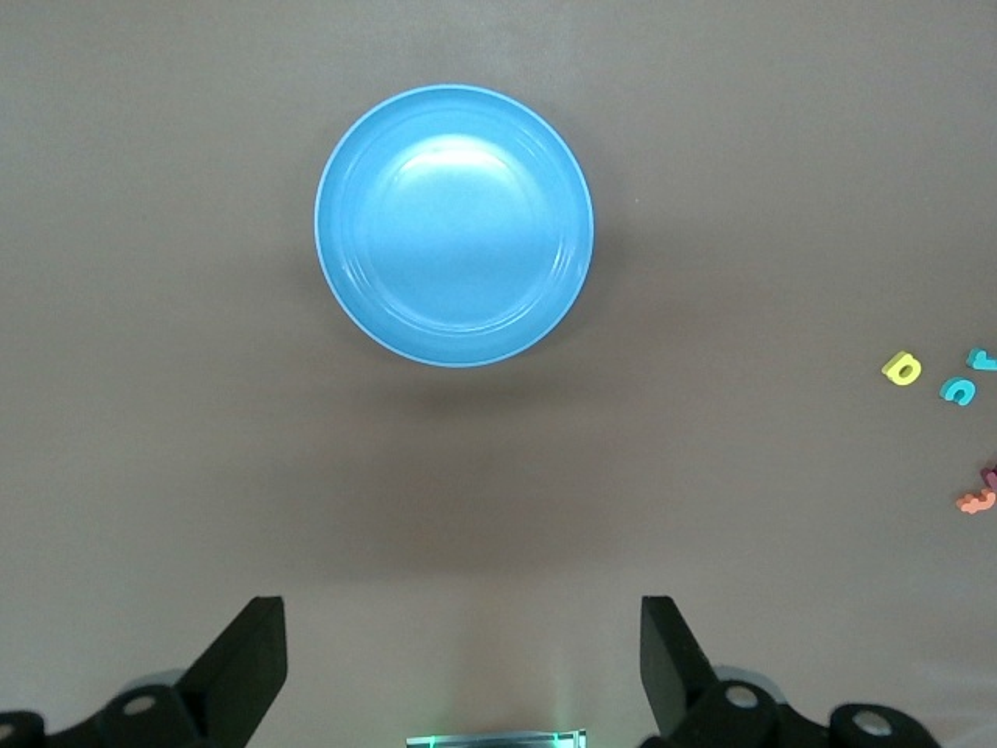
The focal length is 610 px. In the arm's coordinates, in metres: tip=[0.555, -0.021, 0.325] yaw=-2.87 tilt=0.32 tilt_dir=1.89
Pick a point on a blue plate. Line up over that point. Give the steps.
Blue plate: pixel (455, 203)
Going straight down, the gripper lands at: (481, 295)
Error right in the picture ≈ -0.016 m
Error up in the picture ≈ 0.069 m
Picture right, in the arm's axes = (cos(yaw), sin(yaw)) = (cos(-2.87), sin(-2.87)) = (-0.963, -0.268)
Picture up, in the arm's axes = (-sin(yaw), cos(yaw)) = (0.268, -0.963)
Move = error right × picture right + error up × picture up = -0.016 × (-0.963, -0.268) + 0.069 × (0.268, -0.963) = (0.034, -0.062) m
New position = tip + move = (0.555, -0.021) + (0.034, -0.062) = (0.589, -0.083) m
Length of the move = √(0.034² + (-0.062)²) = 0.071 m
Lined up before moving (within 0.02 m)? 0.071 ≥ 0.02, so no
